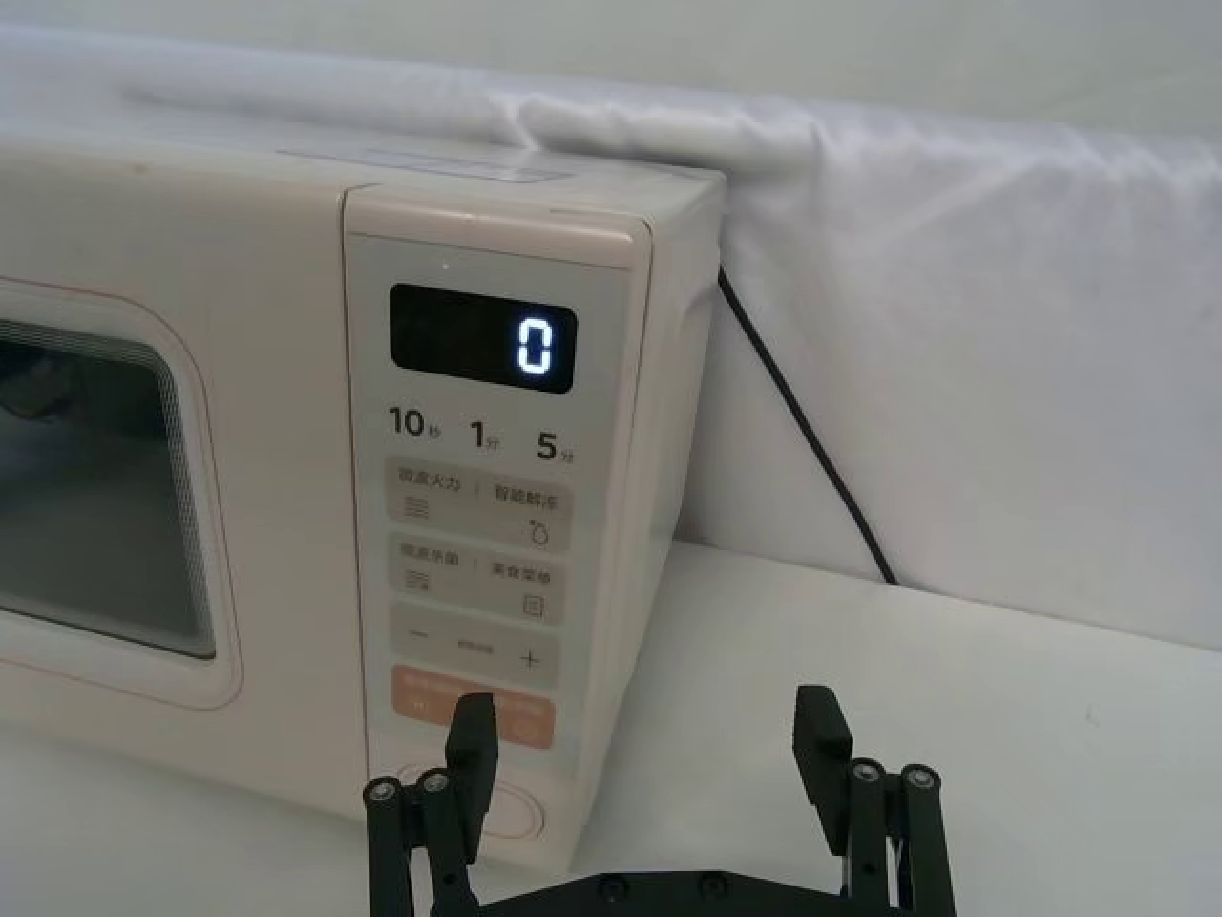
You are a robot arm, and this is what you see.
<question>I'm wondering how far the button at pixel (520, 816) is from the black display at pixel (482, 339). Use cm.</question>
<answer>About 17.7 cm.</answer>
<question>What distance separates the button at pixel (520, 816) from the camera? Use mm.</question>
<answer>About 274 mm.</answer>
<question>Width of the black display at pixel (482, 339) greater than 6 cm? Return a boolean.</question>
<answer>False</answer>
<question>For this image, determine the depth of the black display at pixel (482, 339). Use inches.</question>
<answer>About 8.0 in.</answer>
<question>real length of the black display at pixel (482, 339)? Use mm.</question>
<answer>About 53 mm.</answer>
